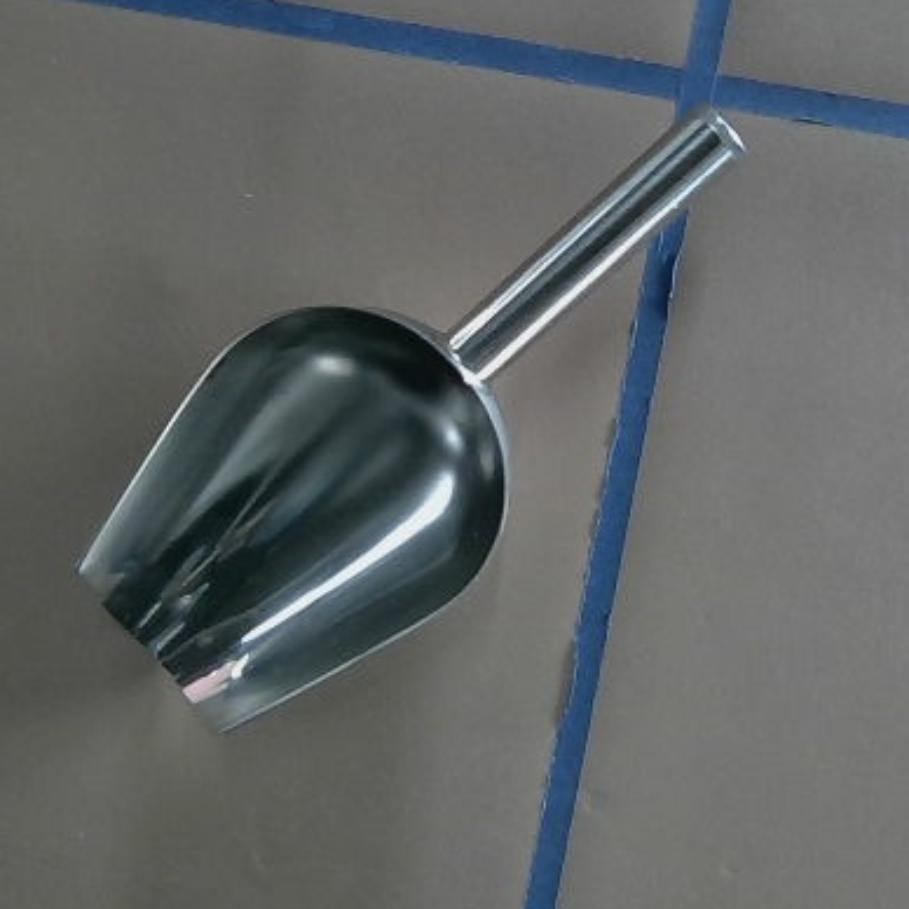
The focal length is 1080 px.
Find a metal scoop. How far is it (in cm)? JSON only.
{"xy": [315, 502], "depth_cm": 32.2}
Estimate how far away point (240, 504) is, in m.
0.33
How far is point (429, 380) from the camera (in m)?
0.30
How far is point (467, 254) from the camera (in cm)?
34.1
